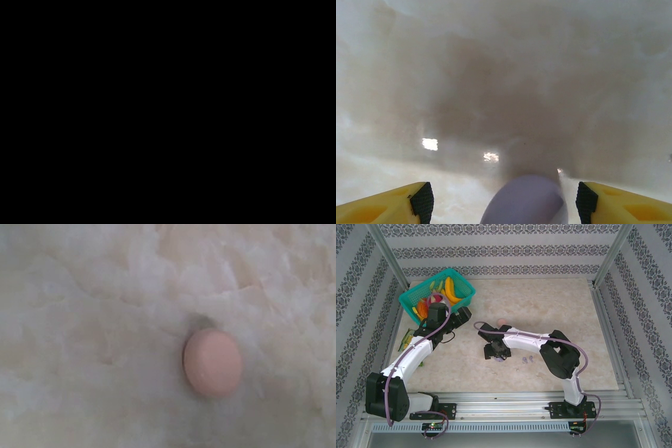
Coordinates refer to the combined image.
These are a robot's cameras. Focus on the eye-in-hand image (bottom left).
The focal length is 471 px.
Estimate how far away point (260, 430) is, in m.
0.374
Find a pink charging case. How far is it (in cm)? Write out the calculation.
Position in the image: (212, 362)
Endpoints: (206, 328), (218, 397)
Size in the image = sqrt((218 - 206)^2 + (397 - 328)^2) = 70 px
Physical size ≈ 4.9 cm
Distance from the camera = focal length * physical size / size in the image = 471 * 4.9 / 70 = 33.0 cm
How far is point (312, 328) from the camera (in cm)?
44.8
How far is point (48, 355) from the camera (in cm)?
27.6
